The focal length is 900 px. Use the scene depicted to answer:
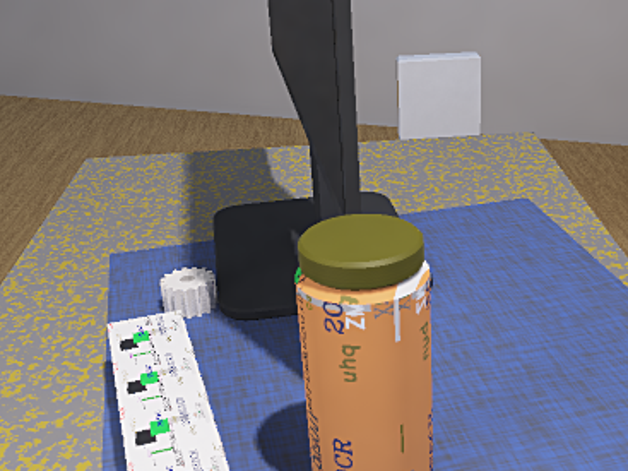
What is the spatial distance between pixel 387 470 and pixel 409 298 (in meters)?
0.098

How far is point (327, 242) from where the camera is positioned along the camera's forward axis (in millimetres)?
445

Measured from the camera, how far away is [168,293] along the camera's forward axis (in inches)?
27.41

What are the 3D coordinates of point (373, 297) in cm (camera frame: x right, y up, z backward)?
(2.8, -2.9, -42.7)

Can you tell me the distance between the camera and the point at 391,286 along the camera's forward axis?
43.0 cm

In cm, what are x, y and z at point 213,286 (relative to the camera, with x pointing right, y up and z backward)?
(-7.8, -4.0, -70.3)

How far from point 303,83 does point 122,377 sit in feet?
0.816

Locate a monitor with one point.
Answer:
(315, 81)

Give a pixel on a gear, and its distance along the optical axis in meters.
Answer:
(189, 292), 0.693 meters

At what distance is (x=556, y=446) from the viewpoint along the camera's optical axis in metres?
0.520

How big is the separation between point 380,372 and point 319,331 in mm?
37

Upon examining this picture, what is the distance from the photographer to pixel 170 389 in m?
0.539

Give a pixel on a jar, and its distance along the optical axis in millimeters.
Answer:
[367,358], 438 millimeters

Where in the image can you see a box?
(170,437)

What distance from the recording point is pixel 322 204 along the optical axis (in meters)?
0.745

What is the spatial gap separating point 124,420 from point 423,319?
185mm

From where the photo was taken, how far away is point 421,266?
44.2 centimetres

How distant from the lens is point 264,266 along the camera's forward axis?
0.750 metres
